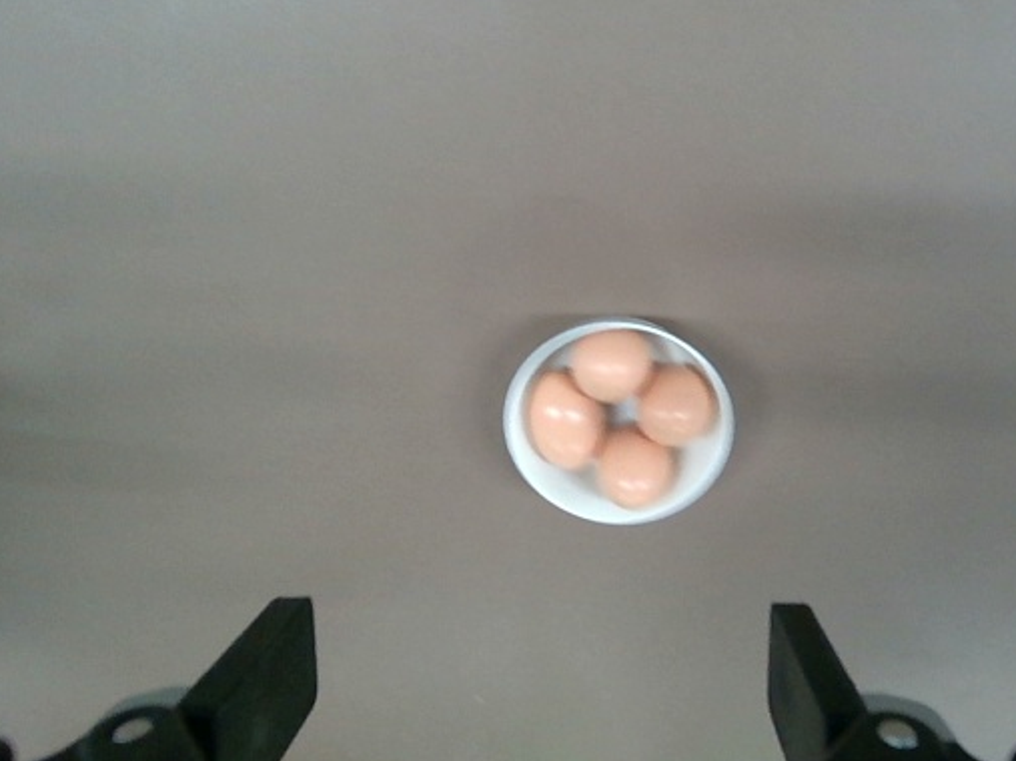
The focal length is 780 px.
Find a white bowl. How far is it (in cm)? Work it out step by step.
Location: (570, 489)
Opposite edges: (503, 421), (732, 421)
Size in the image = 732 - 503 = 229 px
Actual size: about 12.3 cm
Depth = focal length * actual size / size in the image = 780 * 12.3 / 229 = 41.9 cm
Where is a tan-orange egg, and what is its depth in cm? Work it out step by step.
Location: (610, 363)
Opposite edges: (573, 376), (651, 356)
Size in the image = sqrt((651 - 573)^2 + (376 - 356)^2) = 81 px
Actual size: about 4.1 cm
Depth = focal length * actual size / size in the image = 780 * 4.1 / 81 = 39.5 cm
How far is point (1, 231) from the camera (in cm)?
43.2
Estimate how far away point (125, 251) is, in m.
0.434
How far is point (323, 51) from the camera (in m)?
0.395
